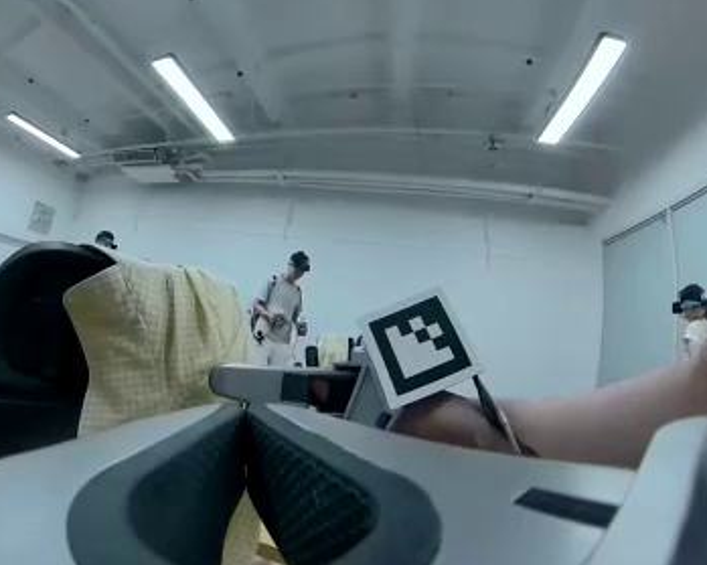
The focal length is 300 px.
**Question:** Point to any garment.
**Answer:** x=154, y=335

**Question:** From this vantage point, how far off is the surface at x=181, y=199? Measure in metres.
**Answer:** 4.28 metres

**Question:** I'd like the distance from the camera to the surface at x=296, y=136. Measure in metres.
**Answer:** 3.32 metres

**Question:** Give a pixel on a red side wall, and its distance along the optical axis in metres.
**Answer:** no red side wall visible

